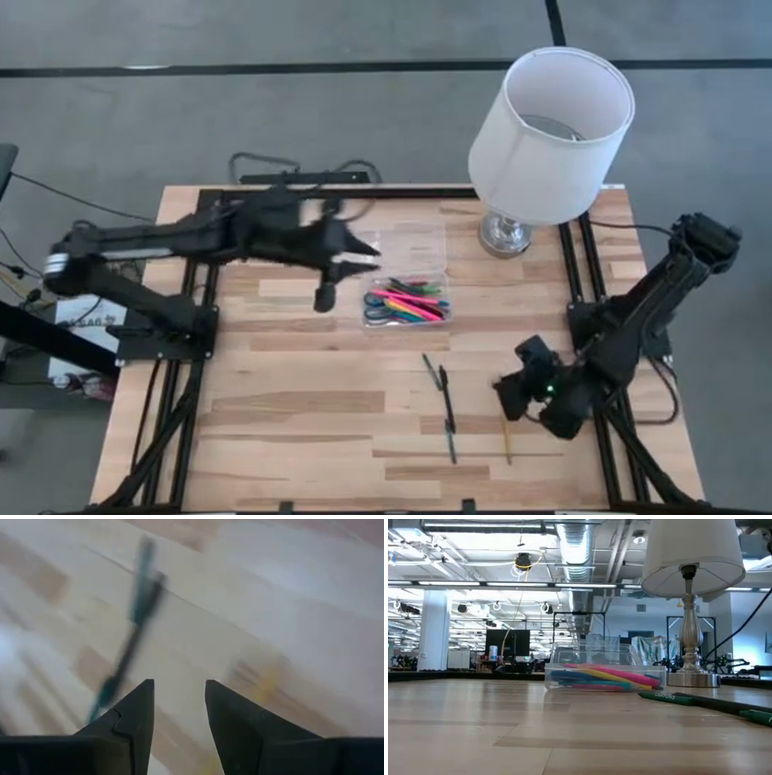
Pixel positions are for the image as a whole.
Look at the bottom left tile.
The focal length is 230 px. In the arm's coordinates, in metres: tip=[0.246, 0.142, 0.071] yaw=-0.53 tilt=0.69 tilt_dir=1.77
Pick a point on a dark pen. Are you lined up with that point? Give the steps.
Dark pen: at (132, 645)
Going straight down, the gripper lands at: (225, 685)
Error right in the picture ≈ -0.092 m
Error up in the picture ≈ 0.040 m
Picture right, in the arm's axes = (cos(yaw), sin(yaw)) = (cos(-0.53), sin(-0.53)) = (0.863, -0.506)
Picture up, in the arm's axes = (-sin(yaw), cos(yaw)) = (0.506, 0.863)
Move = error right × picture right + error up × picture up = -0.092 × (0.863, -0.506) + 0.040 × (0.506, 0.863) = (-0.059, 0.081) m
Target = tip + move = (0.246, 0.142) + (-0.059, 0.081) = (0.187, 0.223) m
Length of the move = √((-0.059)² + 0.081²) = 0.100 m
Lined up (within 0.02 m)? 0.100 ≥ 0.02, so no
